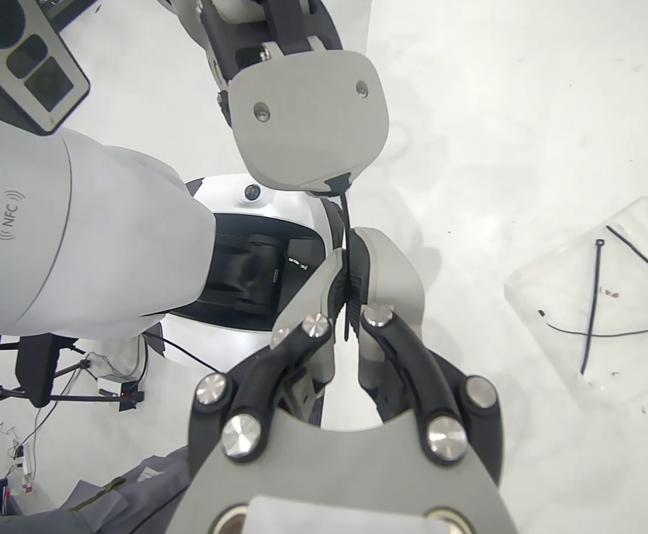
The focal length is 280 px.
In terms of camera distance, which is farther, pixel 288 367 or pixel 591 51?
pixel 591 51

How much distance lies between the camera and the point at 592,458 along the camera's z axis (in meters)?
0.162

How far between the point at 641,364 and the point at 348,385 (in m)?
0.206

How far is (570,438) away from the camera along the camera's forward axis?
0.170 meters

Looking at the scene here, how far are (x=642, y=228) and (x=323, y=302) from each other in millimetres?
230

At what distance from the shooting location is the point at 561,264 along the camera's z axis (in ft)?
0.603

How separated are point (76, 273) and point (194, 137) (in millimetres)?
1414

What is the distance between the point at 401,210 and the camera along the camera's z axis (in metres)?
0.245

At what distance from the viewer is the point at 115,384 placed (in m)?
1.332

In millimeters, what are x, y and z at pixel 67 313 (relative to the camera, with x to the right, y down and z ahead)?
(-241, 44, 260)

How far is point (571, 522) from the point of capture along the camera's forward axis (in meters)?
0.162

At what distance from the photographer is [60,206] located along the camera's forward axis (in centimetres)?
23.2

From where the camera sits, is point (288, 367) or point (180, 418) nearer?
point (288, 367)

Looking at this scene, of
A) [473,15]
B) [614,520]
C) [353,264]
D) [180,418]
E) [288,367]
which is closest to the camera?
[288,367]

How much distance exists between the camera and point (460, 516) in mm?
49

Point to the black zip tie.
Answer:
(345, 215)

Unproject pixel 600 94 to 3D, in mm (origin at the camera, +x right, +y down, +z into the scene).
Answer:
(218, -136, 181)

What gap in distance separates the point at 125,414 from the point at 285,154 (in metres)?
1.763

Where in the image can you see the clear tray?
(629, 372)
